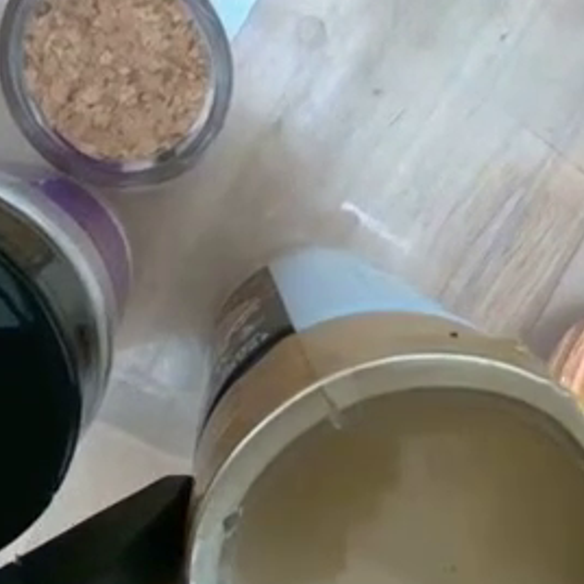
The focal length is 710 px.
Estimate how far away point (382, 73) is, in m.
0.181
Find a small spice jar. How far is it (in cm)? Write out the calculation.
Position in the image: (112, 49)
Edges: (3, 86), (232, 86)
Size in pixels = 232 - 3 = 229 px
Physical size ~ 3.7 cm
Depth = focal length * physical size / size in pixels = 710 * 3.7 / 229 = 11.5 cm
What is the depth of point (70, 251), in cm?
9.4
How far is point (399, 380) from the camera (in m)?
0.086
